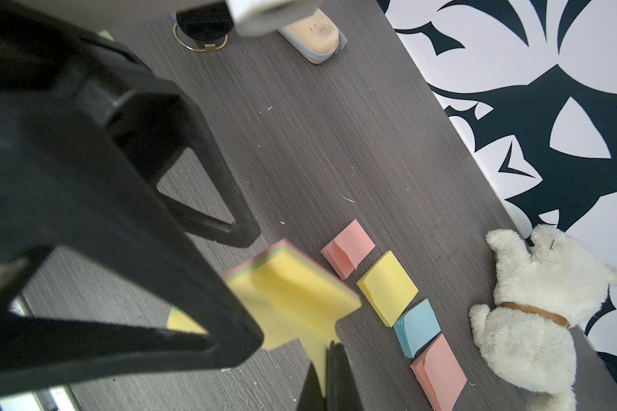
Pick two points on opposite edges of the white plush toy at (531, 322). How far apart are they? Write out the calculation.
Real size ~ 22.5 cm
Opposite edges: (509, 382), (566, 235)
Size in pixels = sqrt((566 - 509)**2 + (382 - 235)**2) = 158 px
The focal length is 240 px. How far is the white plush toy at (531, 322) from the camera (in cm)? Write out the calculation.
Depth = focal length * real size / size in pixels = 240 * 22.5 / 158 = 34.2 cm
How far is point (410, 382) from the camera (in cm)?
35.0
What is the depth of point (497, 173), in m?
0.539
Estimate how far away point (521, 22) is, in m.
0.415
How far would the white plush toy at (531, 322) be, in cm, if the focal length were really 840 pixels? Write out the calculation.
Depth = focal length * real size / size in pixels = 840 * 22.5 / 158 = 119.6 cm
